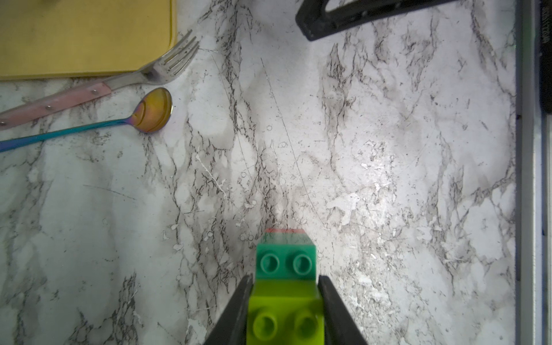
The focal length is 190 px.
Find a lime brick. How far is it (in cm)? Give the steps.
Location: (286, 306)
Edge pixels: (247, 312), (323, 312)
Apparent span = 323 - 247 = 76 px
Physical span ≈ 2.7 cm
Depth = focal length * physical span / apparent span = 190 * 2.7 / 76 = 6.8 cm
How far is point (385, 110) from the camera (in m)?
0.192
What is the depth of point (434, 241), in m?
0.186
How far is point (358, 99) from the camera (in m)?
0.191
